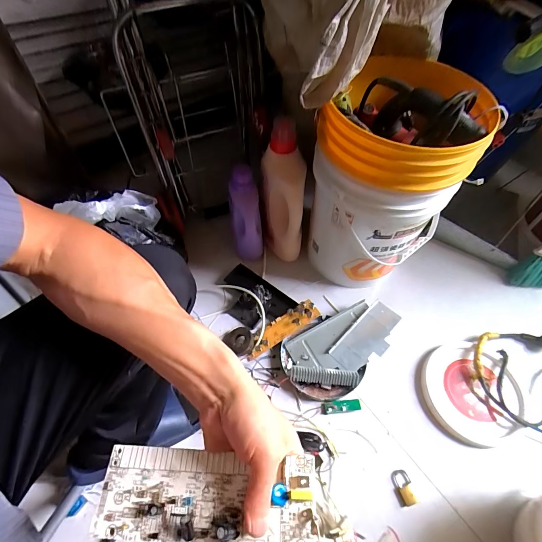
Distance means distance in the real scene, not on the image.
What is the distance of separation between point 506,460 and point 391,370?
0.892 feet

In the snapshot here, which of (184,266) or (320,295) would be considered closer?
(184,266)

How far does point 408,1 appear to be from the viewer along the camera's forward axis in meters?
0.51

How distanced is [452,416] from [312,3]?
2.704ft

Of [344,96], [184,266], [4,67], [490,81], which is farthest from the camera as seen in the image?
[490,81]

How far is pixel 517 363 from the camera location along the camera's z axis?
791mm

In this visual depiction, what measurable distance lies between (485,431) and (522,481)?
0.323 ft

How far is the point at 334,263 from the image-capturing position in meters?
0.86

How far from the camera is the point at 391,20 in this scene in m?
0.53

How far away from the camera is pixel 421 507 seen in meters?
0.61

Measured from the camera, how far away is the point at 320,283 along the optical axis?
0.90m

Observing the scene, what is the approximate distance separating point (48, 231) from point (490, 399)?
0.88 meters

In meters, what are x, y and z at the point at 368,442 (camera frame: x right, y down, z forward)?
(0.209, 0.366, 0.682)

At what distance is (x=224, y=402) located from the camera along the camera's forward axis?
28.6cm

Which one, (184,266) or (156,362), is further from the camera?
(184,266)

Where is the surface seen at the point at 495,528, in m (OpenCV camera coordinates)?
(0.425, 0.488, 0.604)

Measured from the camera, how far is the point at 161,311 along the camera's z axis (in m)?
0.31

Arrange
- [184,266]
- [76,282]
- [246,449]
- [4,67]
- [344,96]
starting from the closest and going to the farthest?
1. [246,449]
2. [76,282]
3. [184,266]
4. [344,96]
5. [4,67]

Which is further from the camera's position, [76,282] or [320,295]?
[320,295]

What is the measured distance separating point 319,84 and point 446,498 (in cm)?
82.3

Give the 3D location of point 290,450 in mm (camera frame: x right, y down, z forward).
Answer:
(18, 162, 289)

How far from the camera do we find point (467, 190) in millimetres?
1062

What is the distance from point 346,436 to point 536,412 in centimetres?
46.6
